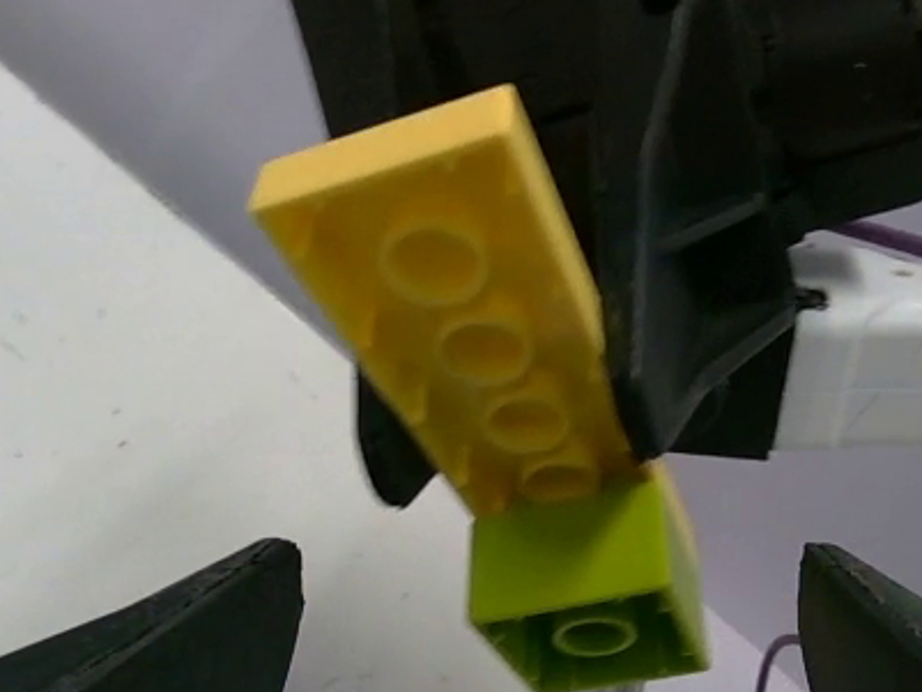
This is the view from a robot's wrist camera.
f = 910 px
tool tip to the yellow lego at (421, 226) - 65 millimetres.
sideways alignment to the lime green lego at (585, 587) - Right 7 millimetres.
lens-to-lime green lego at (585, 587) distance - 134 millimetres.
